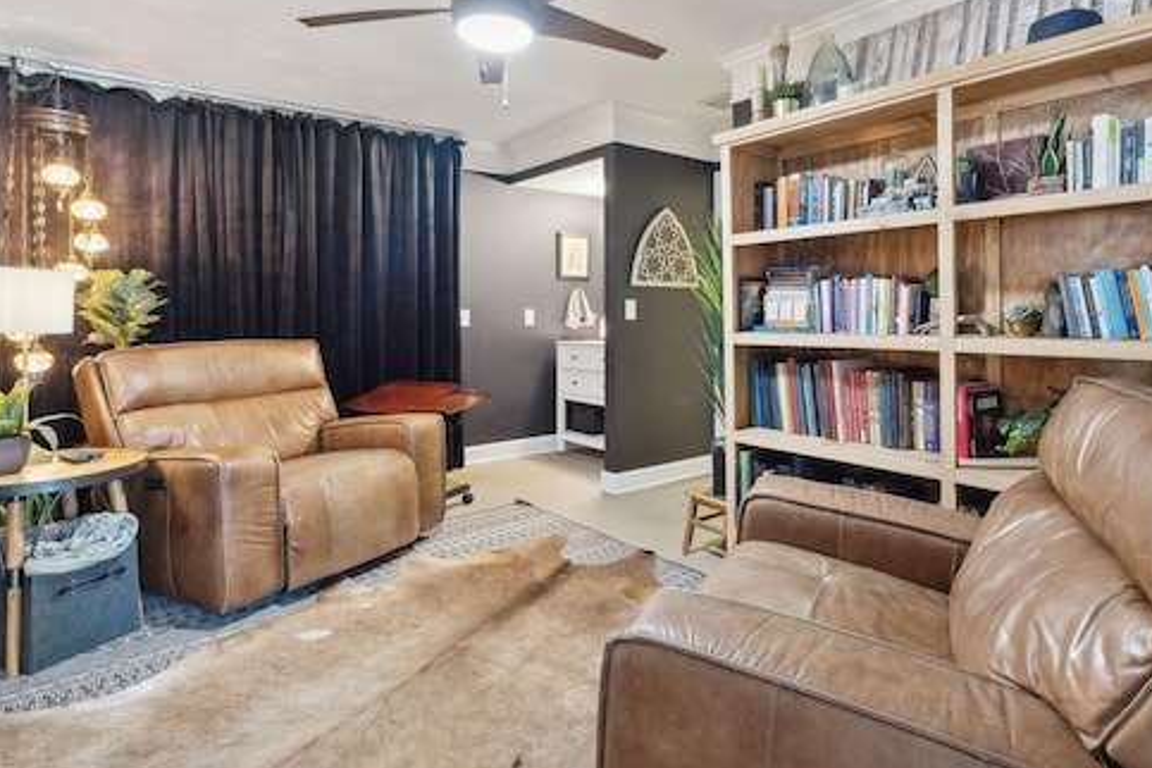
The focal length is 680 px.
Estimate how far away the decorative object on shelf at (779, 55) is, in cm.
262.3
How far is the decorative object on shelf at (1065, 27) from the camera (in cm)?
195.6
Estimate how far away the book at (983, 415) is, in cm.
209.0
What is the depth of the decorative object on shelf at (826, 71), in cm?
251.6
